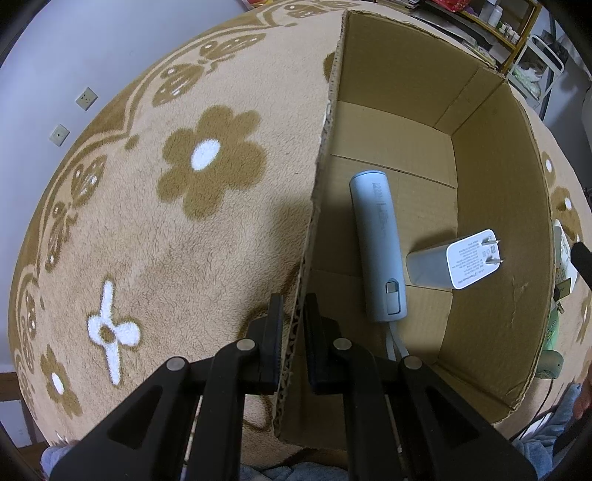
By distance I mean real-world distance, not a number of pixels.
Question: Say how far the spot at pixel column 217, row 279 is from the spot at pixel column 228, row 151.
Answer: roughly 11.6 cm

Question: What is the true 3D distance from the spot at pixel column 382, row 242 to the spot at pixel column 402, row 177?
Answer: 7.5 cm or so.

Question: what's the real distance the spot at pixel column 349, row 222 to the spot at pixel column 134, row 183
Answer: Straight line: 22.0 cm.

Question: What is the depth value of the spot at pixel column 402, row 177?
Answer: 18.0 cm or so.

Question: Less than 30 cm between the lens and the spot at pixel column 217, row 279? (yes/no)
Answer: yes

